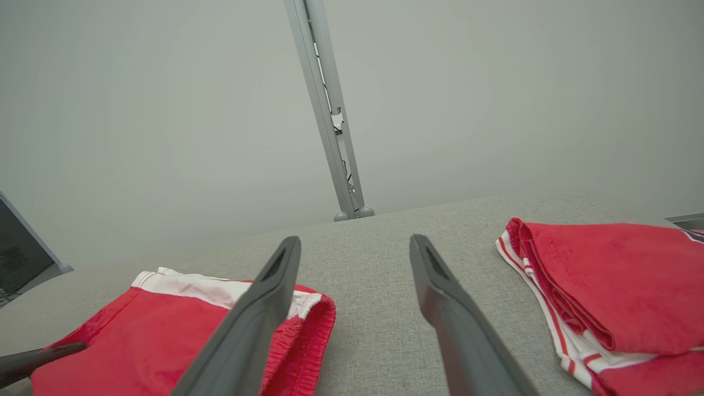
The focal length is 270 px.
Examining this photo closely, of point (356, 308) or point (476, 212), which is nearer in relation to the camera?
point (356, 308)

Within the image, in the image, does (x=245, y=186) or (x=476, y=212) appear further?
(x=245, y=186)

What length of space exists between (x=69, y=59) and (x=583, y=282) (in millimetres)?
990

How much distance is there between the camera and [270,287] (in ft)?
0.26

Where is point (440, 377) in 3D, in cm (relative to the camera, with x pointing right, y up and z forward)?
(6.2, -11.1, 18.6)

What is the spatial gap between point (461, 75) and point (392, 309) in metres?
0.54

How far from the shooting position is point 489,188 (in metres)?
0.69

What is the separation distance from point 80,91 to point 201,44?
33.8 cm

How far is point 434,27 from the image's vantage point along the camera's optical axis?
533mm

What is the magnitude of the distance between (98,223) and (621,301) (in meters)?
1.13

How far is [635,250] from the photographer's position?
21.0 cm

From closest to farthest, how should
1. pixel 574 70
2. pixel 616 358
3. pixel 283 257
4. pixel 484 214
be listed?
pixel 283 257 → pixel 616 358 → pixel 484 214 → pixel 574 70

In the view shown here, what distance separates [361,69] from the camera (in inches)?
22.86

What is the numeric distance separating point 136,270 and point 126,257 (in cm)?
55.3

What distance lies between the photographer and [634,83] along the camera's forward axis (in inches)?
21.19

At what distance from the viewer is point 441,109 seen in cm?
60.6

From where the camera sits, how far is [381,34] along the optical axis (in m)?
0.55

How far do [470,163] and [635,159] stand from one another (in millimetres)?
386

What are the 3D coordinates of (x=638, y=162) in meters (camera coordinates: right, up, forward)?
(0.685, 0.130, 0.617)

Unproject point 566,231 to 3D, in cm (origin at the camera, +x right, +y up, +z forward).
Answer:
(19.3, -1.3, 23.8)

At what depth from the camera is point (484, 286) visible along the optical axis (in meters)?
0.25

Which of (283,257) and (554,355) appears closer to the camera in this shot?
(283,257)

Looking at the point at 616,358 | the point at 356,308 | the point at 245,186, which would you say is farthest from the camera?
the point at 245,186
